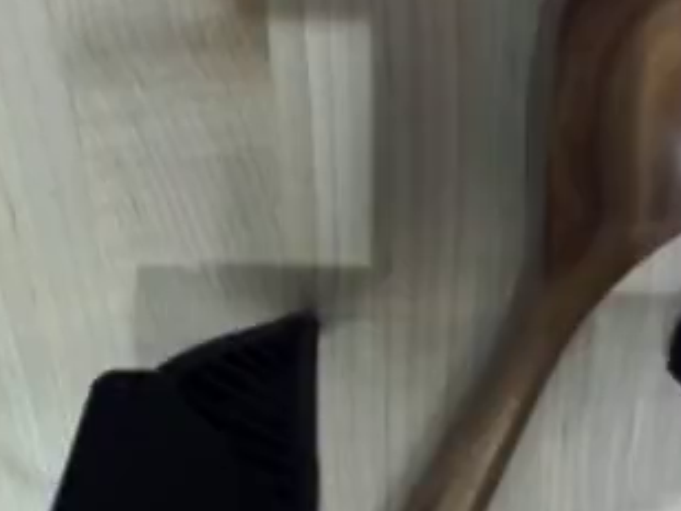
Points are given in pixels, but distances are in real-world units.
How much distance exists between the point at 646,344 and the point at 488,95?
78 millimetres

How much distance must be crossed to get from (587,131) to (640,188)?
1.6 centimetres

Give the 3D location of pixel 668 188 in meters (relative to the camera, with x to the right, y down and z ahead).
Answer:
(0.066, -0.013, 0.164)

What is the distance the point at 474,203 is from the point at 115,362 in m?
0.101

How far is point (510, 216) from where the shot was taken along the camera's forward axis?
0.197m

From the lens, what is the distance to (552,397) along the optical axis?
21.4 cm

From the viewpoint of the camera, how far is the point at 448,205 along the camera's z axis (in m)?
0.196

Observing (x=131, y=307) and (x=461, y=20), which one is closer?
(x=461, y=20)

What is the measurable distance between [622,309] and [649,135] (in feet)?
0.193

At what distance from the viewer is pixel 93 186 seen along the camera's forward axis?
19.3 cm

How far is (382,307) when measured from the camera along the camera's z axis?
20.4 centimetres

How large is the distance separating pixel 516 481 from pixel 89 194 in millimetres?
138

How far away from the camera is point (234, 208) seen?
19.5 centimetres

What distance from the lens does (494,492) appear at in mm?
218

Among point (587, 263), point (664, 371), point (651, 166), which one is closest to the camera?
point (651, 166)

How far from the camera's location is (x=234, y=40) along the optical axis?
18.3cm

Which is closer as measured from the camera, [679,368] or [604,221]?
[604,221]

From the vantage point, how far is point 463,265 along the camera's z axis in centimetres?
20.1

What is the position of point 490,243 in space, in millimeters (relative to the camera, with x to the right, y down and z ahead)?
(37, -3, 199)

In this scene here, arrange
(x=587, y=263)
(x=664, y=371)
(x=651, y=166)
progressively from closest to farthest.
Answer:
(x=651, y=166) → (x=587, y=263) → (x=664, y=371)

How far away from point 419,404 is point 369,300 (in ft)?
0.109

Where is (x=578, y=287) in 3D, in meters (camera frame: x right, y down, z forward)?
(0.057, 0.008, 0.194)

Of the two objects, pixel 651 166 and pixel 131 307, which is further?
pixel 131 307
